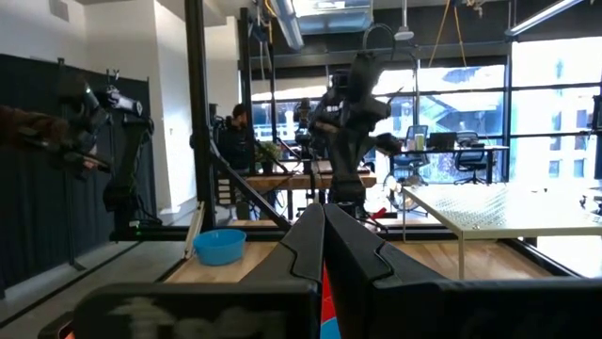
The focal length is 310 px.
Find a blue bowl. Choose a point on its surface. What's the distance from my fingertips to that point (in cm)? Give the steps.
Where the fingertips would meet: at (329, 220), depth ~ 10.9 cm
Blue bowl: at (220, 250), depth ~ 64.4 cm
Forward = object depth - fingertip depth = 64.4 - 10.9 = 53.5 cm
Right of the fingertips ~ -17.7 cm
Down from the fingertips ~ 15.6 cm
Distance = sqrt(forward**2 + right**2 + down**2) = sqrt(53.5**2 + (-17.7)**2 + 15.6**2) = 58.5 cm
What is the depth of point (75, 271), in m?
2.670
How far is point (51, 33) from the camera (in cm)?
305.1
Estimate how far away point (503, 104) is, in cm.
422.1
